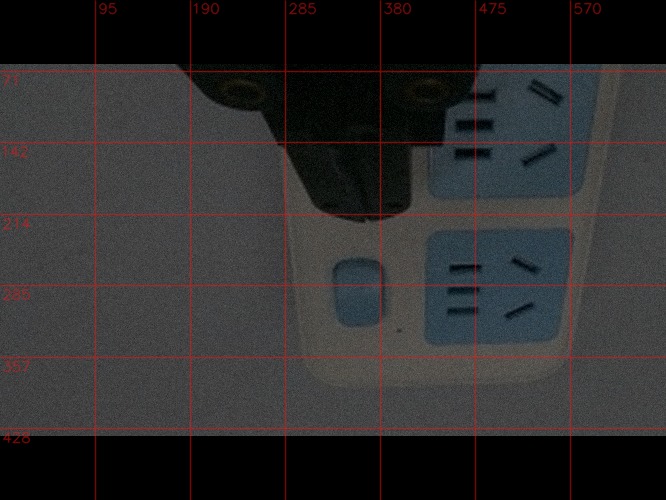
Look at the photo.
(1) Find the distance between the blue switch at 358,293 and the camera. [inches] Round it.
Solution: 5 inches
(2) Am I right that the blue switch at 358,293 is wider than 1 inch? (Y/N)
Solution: N
